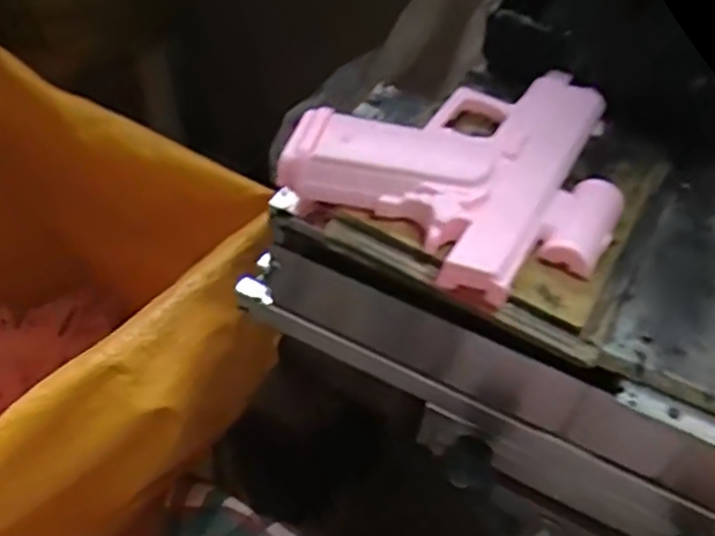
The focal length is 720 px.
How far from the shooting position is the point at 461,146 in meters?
0.293

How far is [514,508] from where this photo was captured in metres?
0.357

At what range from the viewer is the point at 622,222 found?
29.7 cm

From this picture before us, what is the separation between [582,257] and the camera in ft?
0.892

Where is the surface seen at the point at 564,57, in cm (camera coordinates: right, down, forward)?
(10.0, -10.2, 34.8)

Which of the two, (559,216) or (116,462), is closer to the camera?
(559,216)

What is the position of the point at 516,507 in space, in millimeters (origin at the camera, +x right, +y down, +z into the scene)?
(79, 119, 358)

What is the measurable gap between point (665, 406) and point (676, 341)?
0.026 metres

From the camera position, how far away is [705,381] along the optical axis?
26.5 cm

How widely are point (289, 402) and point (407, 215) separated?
0.751 m

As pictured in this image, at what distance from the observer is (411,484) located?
925 mm

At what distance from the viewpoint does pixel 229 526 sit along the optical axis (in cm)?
48.5

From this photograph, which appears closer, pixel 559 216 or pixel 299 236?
pixel 559 216

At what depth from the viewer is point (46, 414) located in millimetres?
404

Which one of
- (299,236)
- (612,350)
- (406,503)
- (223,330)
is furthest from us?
(406,503)

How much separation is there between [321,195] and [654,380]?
147 millimetres

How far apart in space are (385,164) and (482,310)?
0.220ft

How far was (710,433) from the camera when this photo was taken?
262 mm

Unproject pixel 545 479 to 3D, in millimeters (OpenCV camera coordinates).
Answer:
(93, 105, 356)

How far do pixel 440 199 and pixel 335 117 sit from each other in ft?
0.193

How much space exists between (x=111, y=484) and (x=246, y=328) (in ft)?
0.424

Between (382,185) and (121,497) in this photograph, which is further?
(121,497)

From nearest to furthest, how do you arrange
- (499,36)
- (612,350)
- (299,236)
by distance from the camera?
(612,350) → (299,236) → (499,36)
